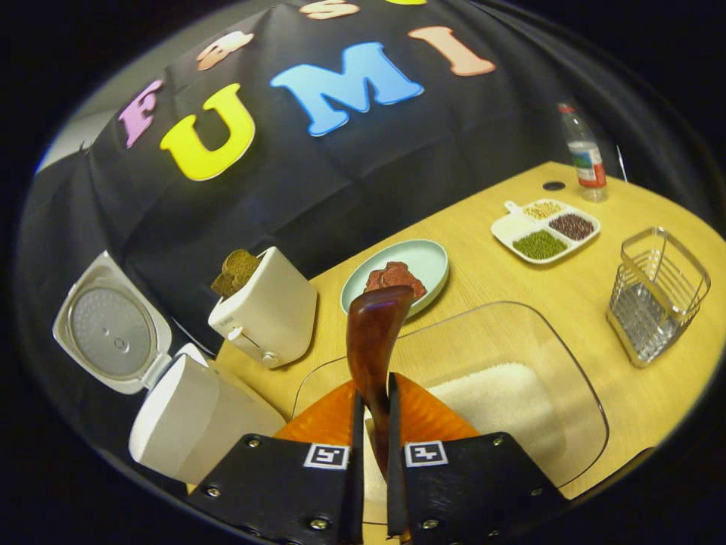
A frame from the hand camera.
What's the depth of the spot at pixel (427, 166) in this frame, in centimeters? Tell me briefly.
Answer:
In camera coordinates, the spot at pixel (427, 166) has a depth of 55.9 centimeters.
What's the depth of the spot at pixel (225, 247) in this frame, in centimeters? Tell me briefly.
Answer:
In camera coordinates, the spot at pixel (225, 247) has a depth of 65.9 centimeters.
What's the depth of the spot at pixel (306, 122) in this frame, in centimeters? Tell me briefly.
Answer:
In camera coordinates, the spot at pixel (306, 122) has a depth of 49.7 centimeters.
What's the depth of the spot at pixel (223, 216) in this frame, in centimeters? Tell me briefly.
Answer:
In camera coordinates, the spot at pixel (223, 216) has a depth of 61.0 centimeters.
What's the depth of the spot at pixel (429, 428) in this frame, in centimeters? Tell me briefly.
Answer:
In camera coordinates, the spot at pixel (429, 428) has a depth of 7.9 centimeters.
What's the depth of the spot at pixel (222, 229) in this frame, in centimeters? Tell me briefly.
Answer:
In camera coordinates, the spot at pixel (222, 229) has a depth of 62.9 centimeters.
